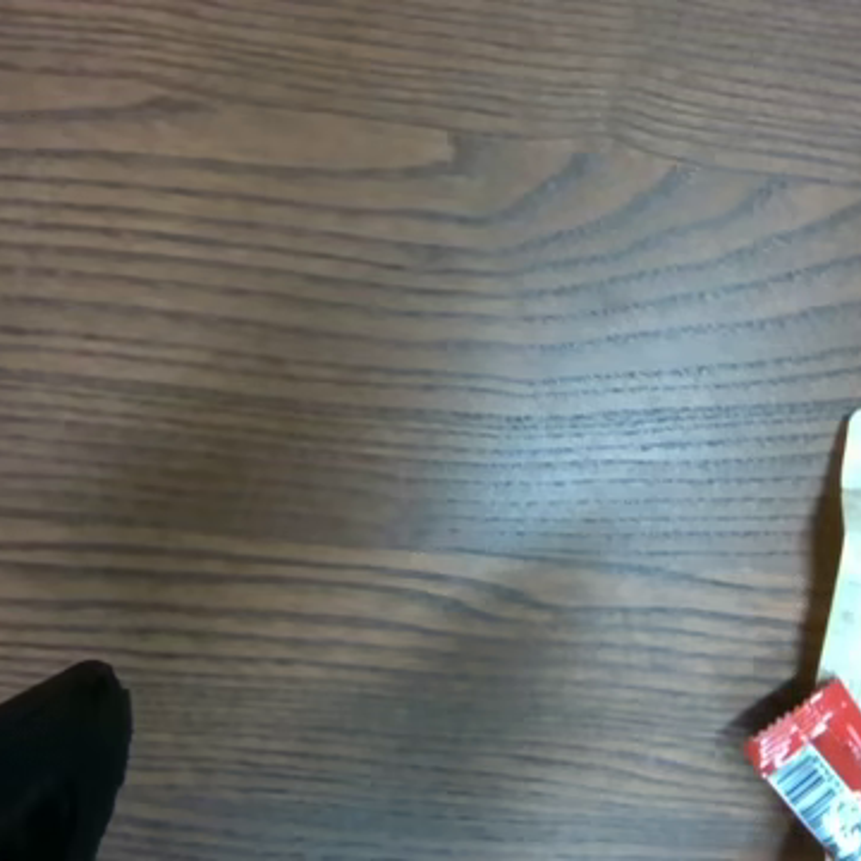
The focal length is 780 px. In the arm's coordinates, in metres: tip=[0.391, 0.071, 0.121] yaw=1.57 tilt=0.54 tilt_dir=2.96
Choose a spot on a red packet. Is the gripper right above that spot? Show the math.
Red packet: at (819, 754)
Where the gripper would land: (476, 585)
Gap right in the image: about 0.093 m
Gap up in the image: about -0.045 m
Image right, in the arm's axes = (cos(yaw), sin(yaw)) = (cos(1.57), sin(1.57)) = (0.001, 1.000)
Image up, in the arm's axes = (-sin(yaw), cos(yaw)) = (-1.000, 0.001)
Move = gap right * image right + gap up * image up = 0.093 * (0.001, 1.000) + (-0.045) * (-1.000, 0.001) = (0.045, 0.093) m
Goal = tip + move = (0.391, 0.071) + (0.045, 0.093) = (0.436, 0.164) m
Distance to move = sqrt(0.045^2 + 0.093^2) = 0.103 m
Lined up (within 0.02 m)? 0.103 >= 0.02, so no
